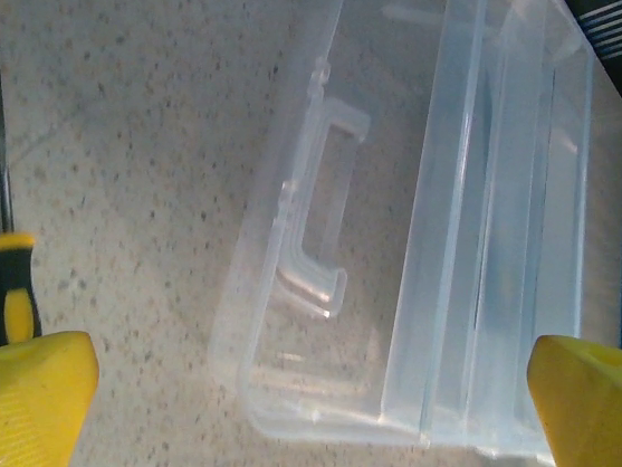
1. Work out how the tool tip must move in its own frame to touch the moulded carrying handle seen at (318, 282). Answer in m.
right 0.005; down 0.095; forward 0.148
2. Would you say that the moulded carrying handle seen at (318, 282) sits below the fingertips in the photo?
nope
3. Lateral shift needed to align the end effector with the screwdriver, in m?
left 0.113
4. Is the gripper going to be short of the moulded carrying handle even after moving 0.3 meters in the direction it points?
nope
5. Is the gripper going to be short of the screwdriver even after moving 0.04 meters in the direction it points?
yep
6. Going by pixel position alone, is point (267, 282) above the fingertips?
yep
